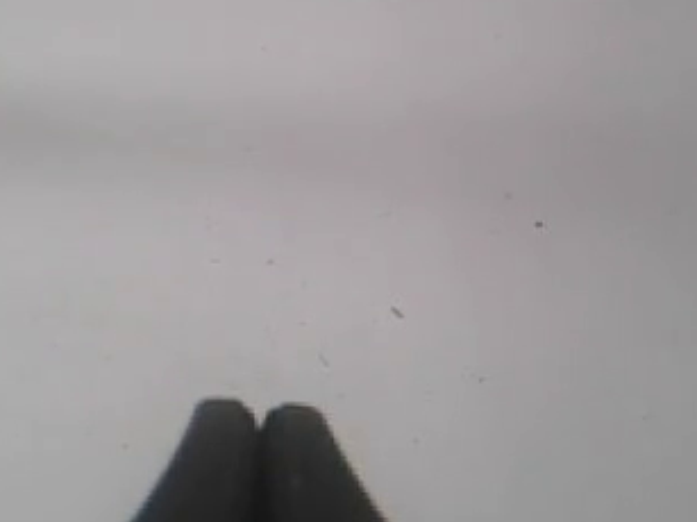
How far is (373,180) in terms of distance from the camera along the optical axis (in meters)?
0.435

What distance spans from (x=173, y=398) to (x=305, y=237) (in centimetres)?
9.2

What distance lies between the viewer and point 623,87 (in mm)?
513

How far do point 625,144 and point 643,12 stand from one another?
0.428 ft

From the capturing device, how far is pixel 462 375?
1.176 feet

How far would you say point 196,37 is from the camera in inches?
19.95

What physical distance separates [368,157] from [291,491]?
0.354 metres

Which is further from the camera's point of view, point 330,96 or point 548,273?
point 330,96

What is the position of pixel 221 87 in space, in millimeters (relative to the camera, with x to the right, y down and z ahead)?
(-55, -75, 476)

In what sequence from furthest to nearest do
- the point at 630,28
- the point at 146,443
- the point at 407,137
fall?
the point at 630,28, the point at 407,137, the point at 146,443

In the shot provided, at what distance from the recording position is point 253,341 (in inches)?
14.11

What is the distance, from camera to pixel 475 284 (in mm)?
393

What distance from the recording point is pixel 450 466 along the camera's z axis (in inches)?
12.97

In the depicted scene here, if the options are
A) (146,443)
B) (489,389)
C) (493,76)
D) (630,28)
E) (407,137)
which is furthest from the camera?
(630,28)

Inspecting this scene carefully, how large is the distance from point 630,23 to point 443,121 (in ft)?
0.474

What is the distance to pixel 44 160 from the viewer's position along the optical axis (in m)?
0.421

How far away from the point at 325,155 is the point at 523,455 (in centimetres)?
15.7

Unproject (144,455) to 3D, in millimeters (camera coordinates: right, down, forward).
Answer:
(-58, 55, 318)

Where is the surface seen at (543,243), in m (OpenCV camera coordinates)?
(0.071, -0.007, 0.416)

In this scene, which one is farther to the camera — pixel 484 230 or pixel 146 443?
pixel 484 230

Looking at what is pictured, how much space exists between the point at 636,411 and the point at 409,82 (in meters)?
0.198

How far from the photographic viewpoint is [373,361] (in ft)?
1.174
